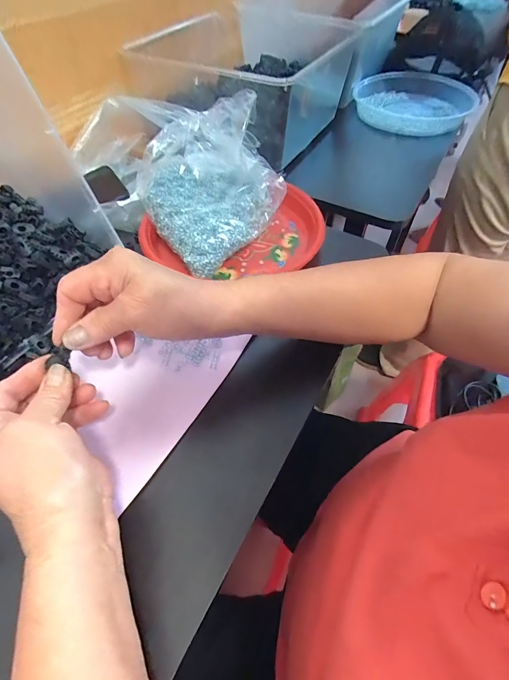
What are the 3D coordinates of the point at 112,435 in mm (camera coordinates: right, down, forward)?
(-130, 88, 308)

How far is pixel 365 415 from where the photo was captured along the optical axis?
1.11 meters

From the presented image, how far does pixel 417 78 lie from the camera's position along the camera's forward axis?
0.76 m

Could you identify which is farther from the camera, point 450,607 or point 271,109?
point 271,109

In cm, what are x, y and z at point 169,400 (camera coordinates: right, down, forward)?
(-8.4, 5.9, 33.2)

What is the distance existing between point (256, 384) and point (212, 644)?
1.031 ft

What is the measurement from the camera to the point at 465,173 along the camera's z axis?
588mm

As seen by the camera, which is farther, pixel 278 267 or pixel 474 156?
pixel 474 156

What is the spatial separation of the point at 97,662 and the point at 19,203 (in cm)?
44.6

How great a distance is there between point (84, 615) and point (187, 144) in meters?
0.48

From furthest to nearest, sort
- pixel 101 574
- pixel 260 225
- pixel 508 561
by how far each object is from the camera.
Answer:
pixel 260 225 → pixel 101 574 → pixel 508 561

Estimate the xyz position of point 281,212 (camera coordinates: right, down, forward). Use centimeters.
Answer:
(4.0, -19.0, 49.9)

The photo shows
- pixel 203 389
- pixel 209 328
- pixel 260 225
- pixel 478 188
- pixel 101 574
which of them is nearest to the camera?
pixel 101 574

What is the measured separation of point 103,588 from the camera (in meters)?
0.19

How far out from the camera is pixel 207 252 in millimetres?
406

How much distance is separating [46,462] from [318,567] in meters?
0.25

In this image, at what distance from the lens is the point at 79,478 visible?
19.9 centimetres

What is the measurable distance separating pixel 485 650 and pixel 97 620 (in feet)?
0.62

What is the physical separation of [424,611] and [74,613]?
0.18m

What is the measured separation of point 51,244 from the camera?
381mm

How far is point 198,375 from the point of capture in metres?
0.34

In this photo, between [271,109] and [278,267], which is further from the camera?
[271,109]

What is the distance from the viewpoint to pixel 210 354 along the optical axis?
0.35 m
